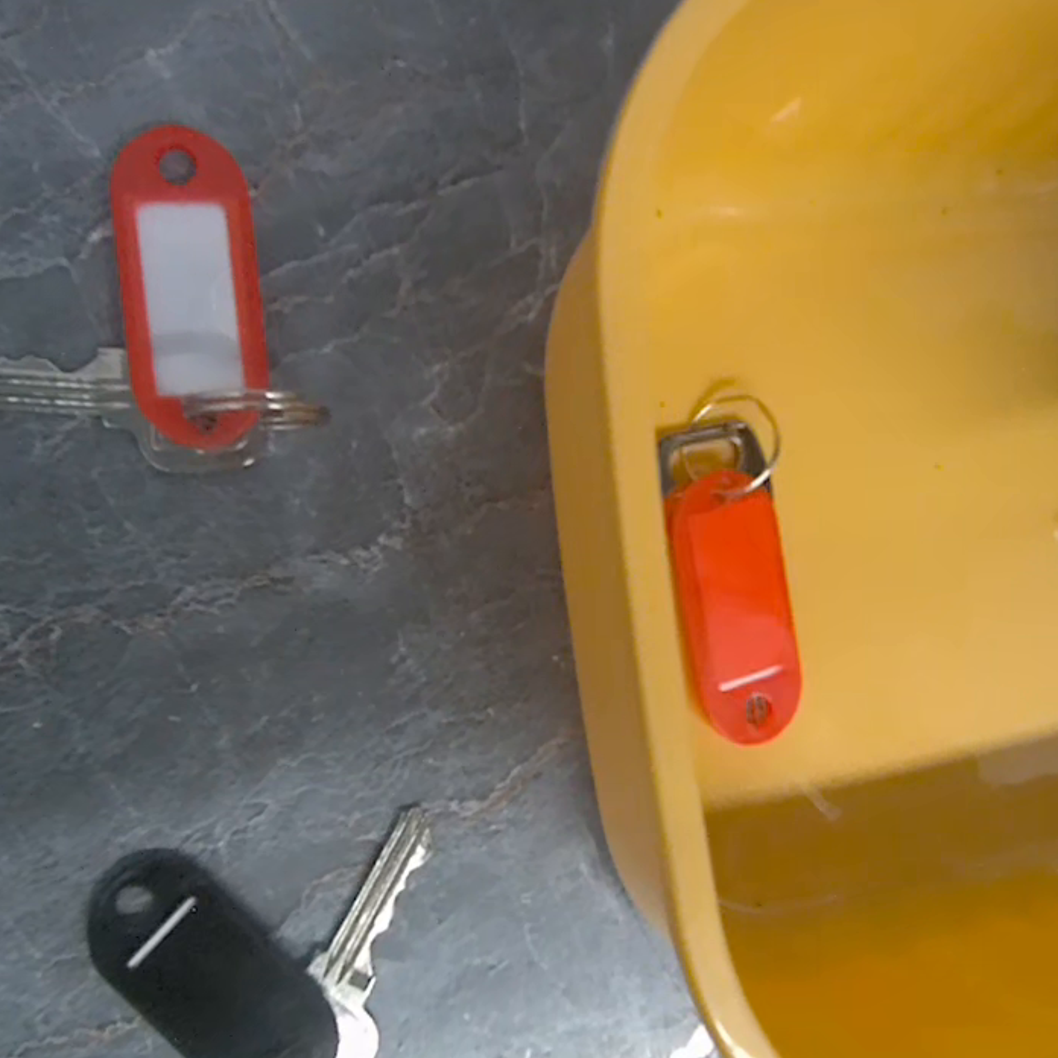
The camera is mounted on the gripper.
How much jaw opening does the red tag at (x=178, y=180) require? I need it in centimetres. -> 2.2 cm
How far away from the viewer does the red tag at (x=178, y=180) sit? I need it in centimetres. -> 16.9 cm
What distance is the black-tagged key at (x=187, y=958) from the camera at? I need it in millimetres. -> 170 mm
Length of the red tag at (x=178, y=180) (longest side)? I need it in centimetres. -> 5.0 cm
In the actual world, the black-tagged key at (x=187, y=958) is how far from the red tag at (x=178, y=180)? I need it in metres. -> 0.121 m
